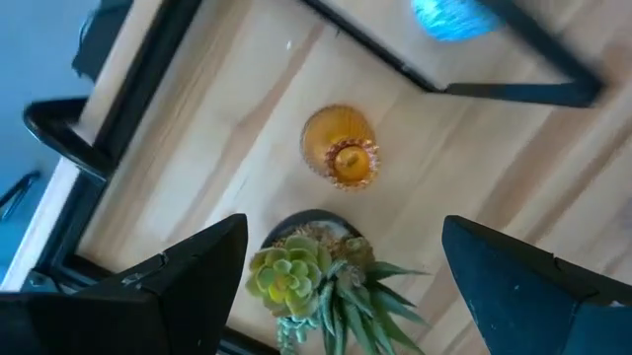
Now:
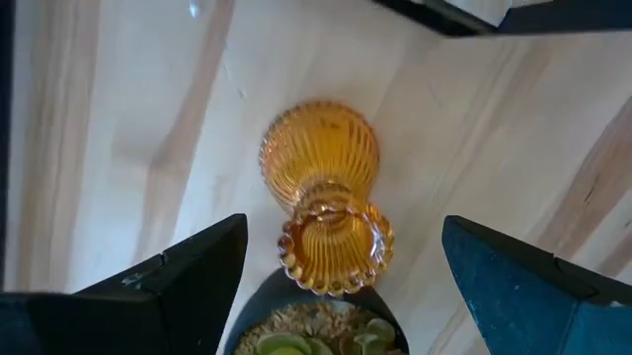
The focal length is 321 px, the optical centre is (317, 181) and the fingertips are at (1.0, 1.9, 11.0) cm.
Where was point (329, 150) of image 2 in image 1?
[347, 129]
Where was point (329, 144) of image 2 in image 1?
[347, 126]
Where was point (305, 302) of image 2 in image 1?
[318, 225]
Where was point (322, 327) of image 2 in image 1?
[325, 244]
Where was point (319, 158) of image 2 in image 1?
[341, 132]
